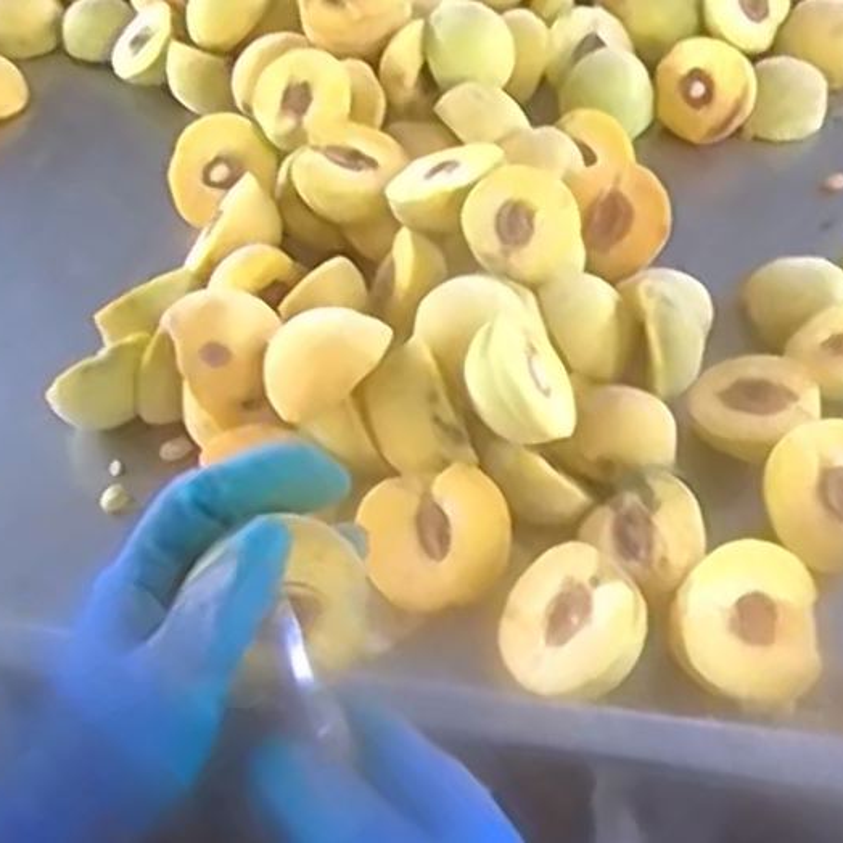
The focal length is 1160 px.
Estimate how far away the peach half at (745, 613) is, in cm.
53.4
